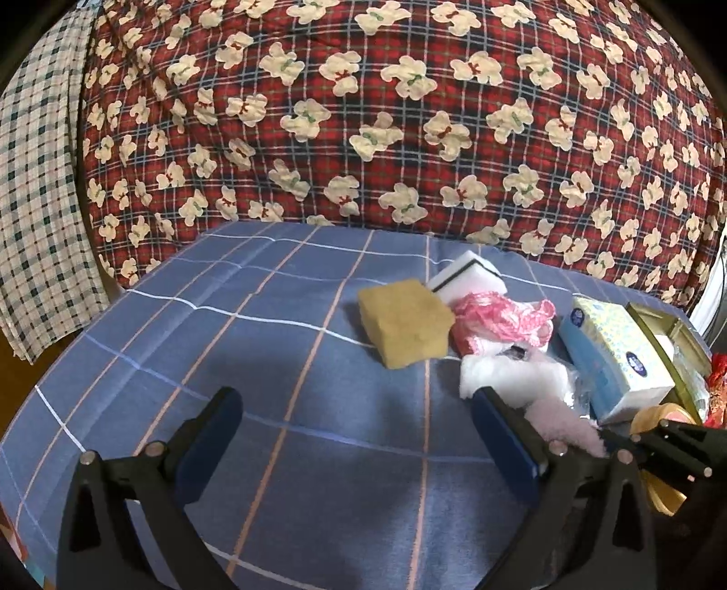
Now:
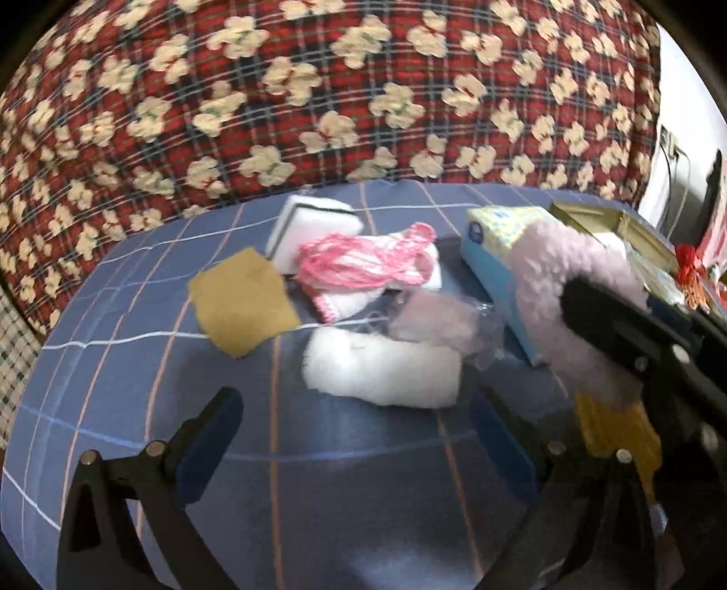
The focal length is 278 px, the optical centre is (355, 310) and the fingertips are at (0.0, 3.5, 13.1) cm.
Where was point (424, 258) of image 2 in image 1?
[545, 328]
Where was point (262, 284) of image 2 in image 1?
[436, 316]
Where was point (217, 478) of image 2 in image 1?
[374, 467]
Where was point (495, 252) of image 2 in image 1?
[590, 336]
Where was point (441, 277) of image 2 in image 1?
[547, 345]
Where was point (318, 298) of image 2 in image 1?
[470, 338]
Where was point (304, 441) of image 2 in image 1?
[453, 446]
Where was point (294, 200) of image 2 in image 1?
[471, 255]
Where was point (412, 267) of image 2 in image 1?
[535, 332]
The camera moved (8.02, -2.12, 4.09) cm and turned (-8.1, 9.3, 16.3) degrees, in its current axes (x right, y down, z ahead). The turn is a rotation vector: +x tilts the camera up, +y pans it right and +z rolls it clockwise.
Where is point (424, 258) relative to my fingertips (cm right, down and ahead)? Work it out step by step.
Same point in image 1: (545, 328)
Lens distortion: too large to triangulate
Depth by eye: about 18.5 cm
Right of the camera: about 4.7 cm
Down from the camera: about -3.6 cm
Offset = (right, down, depth) - fingertips = (4.7, -3.6, 18.5) - (0.0, 3.5, 13.1) = (4.7, -7.1, 5.4) cm
Between the fingers? no
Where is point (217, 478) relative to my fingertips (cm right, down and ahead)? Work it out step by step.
Same point in image 1: (374, 467)
Lens distortion: too large to triangulate
Depth by eye: about 11.3 cm
Right of the camera: about -7.2 cm
Down from the camera: about 8.8 cm
Offset = (right, down, depth) - fingertips = (-7.2, 8.8, 11.3) - (0.0, 3.5, 13.1) = (-7.2, 5.3, -1.8) cm
Between the fingers? no
